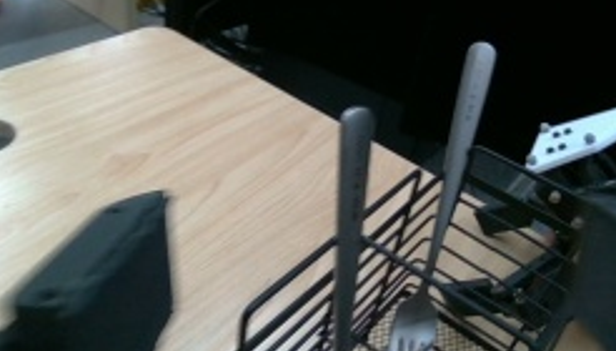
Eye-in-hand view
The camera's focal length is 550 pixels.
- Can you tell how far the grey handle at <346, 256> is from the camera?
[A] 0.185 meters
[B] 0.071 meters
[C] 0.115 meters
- A
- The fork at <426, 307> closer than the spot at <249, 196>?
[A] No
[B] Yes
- B
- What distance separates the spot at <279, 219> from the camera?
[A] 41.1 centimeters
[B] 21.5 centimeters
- A
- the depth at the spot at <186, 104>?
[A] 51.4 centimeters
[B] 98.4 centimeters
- A
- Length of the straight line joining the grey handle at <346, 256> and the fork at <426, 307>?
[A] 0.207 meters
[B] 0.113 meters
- B
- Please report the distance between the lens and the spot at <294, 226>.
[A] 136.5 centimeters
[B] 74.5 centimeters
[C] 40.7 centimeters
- C
